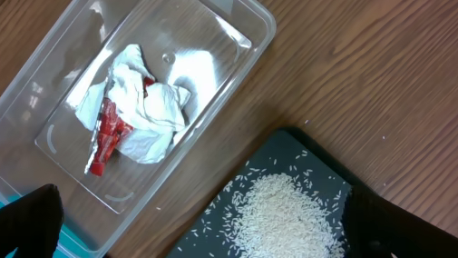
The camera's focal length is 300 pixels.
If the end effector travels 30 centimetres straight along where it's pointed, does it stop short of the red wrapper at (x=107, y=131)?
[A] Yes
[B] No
[B]
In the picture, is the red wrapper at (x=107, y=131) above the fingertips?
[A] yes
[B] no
[A]
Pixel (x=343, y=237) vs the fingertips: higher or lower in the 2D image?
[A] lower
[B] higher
[A]
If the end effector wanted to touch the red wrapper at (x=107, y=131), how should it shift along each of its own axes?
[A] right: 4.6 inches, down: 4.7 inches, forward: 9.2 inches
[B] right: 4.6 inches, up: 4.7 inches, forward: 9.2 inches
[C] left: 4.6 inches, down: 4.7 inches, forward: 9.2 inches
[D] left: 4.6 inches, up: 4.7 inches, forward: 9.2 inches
[C]
